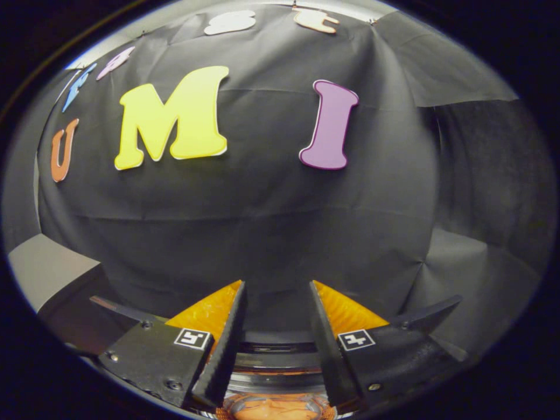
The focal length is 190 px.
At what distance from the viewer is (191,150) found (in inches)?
15.96

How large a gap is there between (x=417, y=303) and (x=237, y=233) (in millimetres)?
620

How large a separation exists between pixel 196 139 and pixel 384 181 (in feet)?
1.665

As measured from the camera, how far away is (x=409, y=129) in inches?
15.22

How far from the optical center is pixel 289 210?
1.609 ft

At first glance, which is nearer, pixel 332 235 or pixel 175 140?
pixel 175 140

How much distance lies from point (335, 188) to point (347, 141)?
0.507ft

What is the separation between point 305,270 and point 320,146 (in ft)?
1.342

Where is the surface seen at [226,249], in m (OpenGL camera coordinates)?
(-0.149, -0.127, -0.500)

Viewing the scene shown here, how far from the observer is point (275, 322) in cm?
57.1

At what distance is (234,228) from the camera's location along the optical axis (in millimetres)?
486

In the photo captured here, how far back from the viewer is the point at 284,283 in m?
0.547

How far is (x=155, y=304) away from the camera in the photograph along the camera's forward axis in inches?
21.18

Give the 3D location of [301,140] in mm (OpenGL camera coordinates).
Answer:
(54, 198, -439)

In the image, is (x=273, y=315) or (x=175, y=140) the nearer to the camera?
(x=175, y=140)

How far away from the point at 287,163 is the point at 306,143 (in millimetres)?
78

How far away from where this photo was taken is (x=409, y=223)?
0.445 m

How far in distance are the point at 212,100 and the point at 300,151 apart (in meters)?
0.278

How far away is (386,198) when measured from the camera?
0.465m

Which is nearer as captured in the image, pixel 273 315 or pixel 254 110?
pixel 254 110

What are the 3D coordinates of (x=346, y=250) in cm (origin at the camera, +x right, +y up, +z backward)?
(20.1, -14.0, -53.0)
